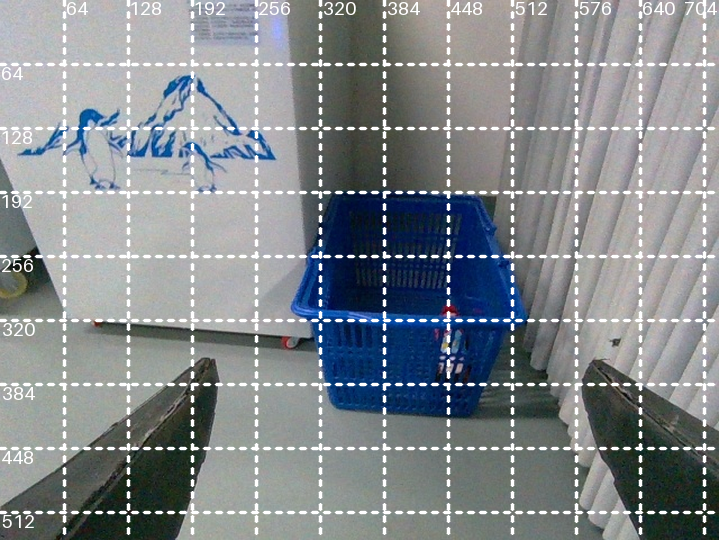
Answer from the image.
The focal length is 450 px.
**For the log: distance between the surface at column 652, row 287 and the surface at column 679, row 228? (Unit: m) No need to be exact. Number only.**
0.08

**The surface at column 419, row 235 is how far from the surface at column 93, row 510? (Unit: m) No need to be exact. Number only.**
1.00

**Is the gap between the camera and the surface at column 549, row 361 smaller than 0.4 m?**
nope

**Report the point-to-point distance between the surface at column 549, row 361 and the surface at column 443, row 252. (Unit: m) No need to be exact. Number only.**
0.35

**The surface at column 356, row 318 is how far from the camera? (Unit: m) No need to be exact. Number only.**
0.65

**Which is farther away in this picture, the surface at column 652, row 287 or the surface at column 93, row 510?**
surface at column 652, row 287

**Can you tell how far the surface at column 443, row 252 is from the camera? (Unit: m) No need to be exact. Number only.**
1.05

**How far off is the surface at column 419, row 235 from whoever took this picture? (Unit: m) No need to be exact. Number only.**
1.04

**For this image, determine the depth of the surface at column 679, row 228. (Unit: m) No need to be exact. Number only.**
0.46

